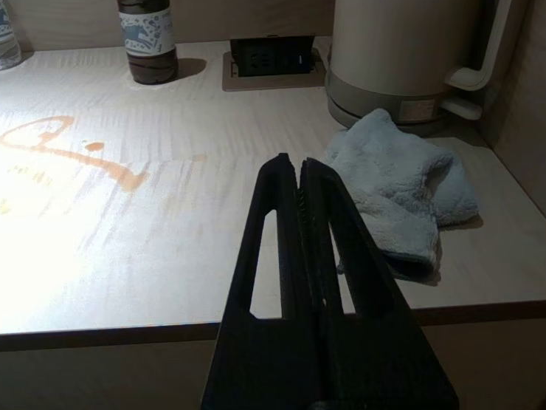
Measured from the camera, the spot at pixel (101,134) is 20.4 inches away.
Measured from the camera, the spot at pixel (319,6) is 27.3 inches away.
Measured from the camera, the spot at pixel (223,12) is 27.3 inches away.
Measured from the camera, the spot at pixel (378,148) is 16.2 inches away.
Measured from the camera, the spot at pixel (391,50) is 17.4 inches away.
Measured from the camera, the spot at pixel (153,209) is 16.4 inches away.
